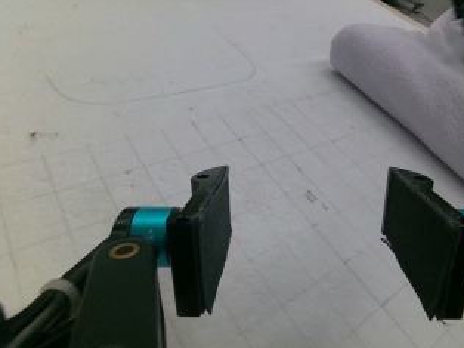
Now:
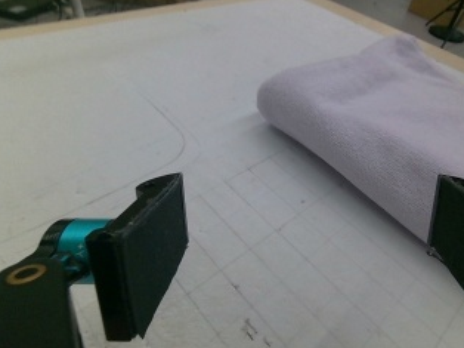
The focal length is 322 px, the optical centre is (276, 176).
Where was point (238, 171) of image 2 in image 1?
[299, 97]
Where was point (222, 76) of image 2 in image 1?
[284, 31]
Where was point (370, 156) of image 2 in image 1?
[416, 95]
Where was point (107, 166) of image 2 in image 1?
[192, 72]
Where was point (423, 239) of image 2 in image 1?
[453, 168]
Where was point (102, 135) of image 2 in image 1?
[187, 51]
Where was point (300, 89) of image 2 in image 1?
[361, 38]
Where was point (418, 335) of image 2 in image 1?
hidden
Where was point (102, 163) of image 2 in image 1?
[188, 69]
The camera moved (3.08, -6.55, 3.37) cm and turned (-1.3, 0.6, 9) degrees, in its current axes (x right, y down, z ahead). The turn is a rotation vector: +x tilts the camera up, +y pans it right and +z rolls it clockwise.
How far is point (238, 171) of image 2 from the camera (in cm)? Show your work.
Same point in image 1: (299, 97)
Lens distortion: small
With the camera's turn undone = (299, 97) rotated by (1.3, -0.6, -9) degrees = (282, 87)
Shift in y = 87 - 171 = -84 px
Pixels from centre = 87 - 176 = -89 px
Depth = (focal length * move down - pixels from centre * move ahead) / shift = (322 * (-6.55) - (-89) * 3.37) / (-84) = (-2109.1 - (-299.93)) / (-84) = -1809.17 / (-84) = 21.5 cm
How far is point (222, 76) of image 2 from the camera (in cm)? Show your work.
Same point in image 1: (284, 31)
Lens distortion: small
With the camera's turn undone = (284, 31) rotated by (1.3, -0.6, -9) degrees = (257, 23)
Shift in y = 23 - 76 = -53 px
Pixels from centre = 23 - 176 = -153 px
Depth = (focal length * move down - pixels from centre * move ahead) / shift = (322 * (-6.55) - (-153) * 3.37) / (-53) = (-2109.1 - (-515.61)) / (-53) = -1593.49 / (-53) = 30.1 cm
